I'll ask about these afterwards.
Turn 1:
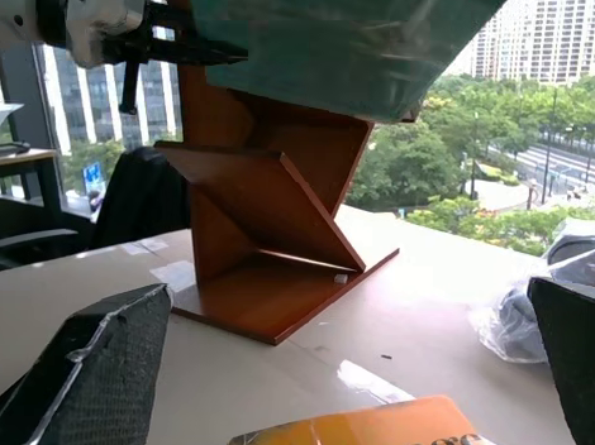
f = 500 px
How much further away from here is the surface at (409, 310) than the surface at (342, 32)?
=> approximately 15.8 centimetres
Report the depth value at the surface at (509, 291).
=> approximately 42.9 centimetres
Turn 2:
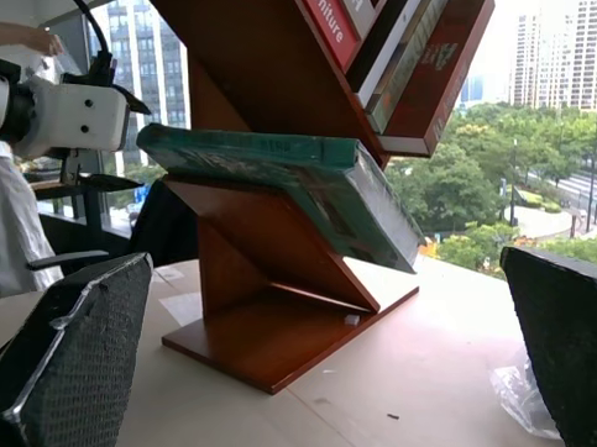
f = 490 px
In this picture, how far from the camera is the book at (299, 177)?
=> approximately 35.3 centimetres
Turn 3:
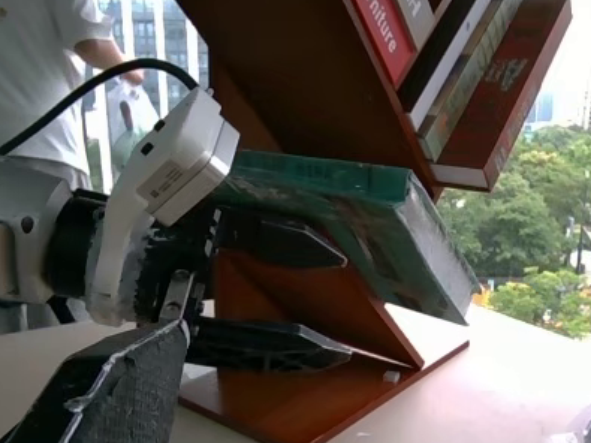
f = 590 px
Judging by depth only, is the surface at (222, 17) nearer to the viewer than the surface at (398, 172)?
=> no
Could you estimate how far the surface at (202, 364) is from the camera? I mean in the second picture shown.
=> approximately 45.1 centimetres
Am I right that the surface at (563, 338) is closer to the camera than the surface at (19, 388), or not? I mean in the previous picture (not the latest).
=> no
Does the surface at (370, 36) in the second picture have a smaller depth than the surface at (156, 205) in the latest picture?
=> no
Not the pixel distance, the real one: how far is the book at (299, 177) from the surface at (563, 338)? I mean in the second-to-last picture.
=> approximately 28.0 centimetres
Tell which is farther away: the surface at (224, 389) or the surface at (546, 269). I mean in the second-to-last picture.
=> the surface at (224, 389)
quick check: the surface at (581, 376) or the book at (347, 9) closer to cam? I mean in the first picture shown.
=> the surface at (581, 376)
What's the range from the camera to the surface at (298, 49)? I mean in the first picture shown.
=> approximately 35.1 centimetres
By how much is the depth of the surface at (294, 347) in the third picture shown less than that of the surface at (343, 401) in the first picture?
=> 10.7 centimetres
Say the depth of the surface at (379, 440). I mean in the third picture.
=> approximately 42.3 centimetres
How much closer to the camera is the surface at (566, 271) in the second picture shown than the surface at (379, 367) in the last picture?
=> 44.7 centimetres
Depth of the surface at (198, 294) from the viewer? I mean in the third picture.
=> approximately 27.7 centimetres
